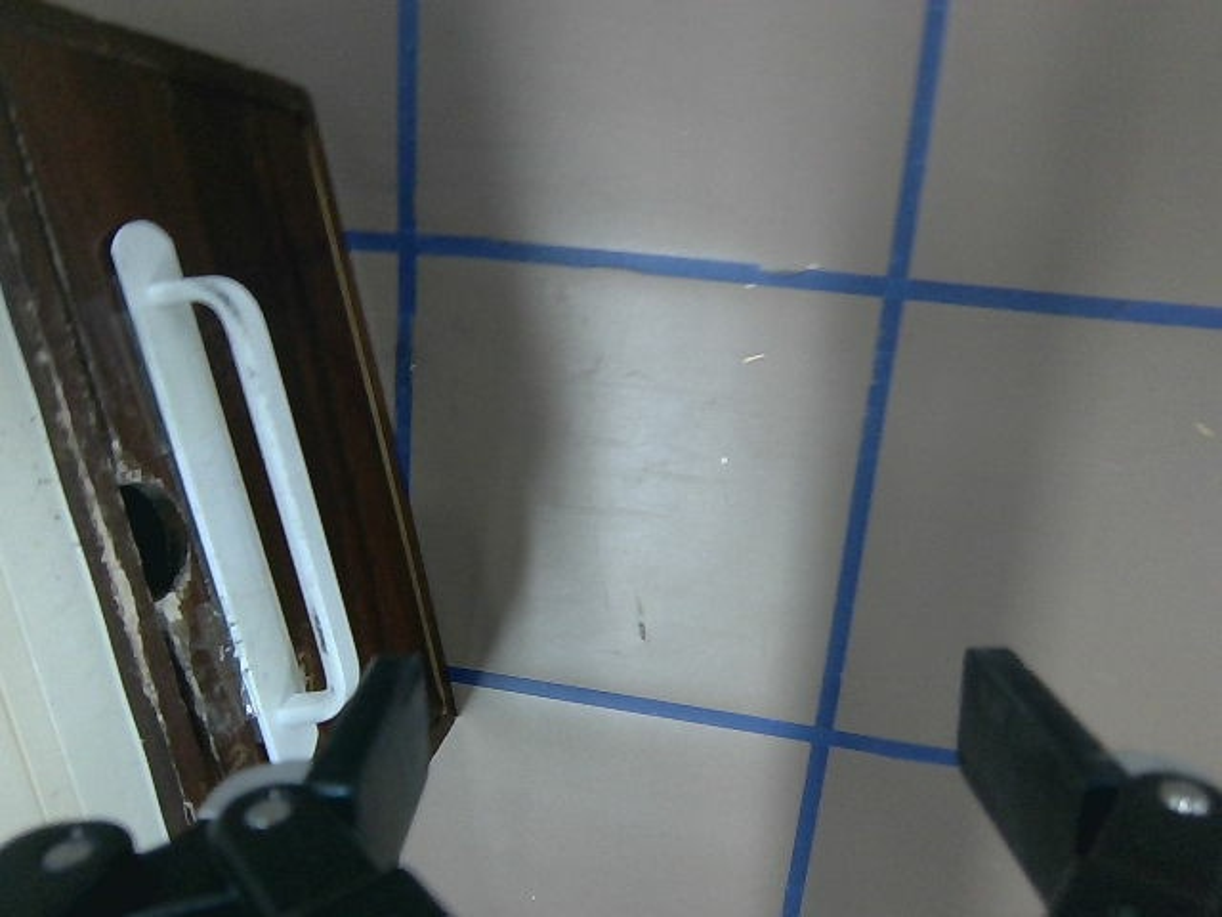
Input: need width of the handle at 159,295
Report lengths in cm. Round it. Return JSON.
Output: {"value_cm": 4}
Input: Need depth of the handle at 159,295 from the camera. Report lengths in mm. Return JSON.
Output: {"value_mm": 290}
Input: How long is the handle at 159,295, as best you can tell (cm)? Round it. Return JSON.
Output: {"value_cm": 16}
